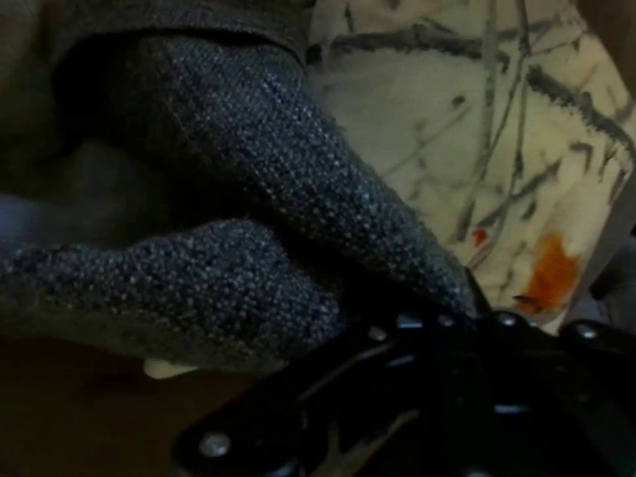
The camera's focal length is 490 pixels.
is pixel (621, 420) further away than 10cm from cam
no
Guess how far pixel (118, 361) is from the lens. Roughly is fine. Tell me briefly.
Measured from the camera, pixel (118, 361) is 50cm away.
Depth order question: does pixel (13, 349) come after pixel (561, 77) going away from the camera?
yes
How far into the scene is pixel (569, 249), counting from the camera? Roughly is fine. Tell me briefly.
The camera depth at pixel (569, 249) is 45cm.
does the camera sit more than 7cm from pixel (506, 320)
yes
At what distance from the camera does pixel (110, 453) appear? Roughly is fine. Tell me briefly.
The camera depth at pixel (110, 453) is 44cm.
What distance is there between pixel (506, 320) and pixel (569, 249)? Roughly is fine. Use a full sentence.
The actual distance between pixel (506, 320) and pixel (569, 249) is close to 38cm.
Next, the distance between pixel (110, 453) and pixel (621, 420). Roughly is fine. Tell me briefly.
The distance separating pixel (110, 453) and pixel (621, 420) is roughly 46cm.
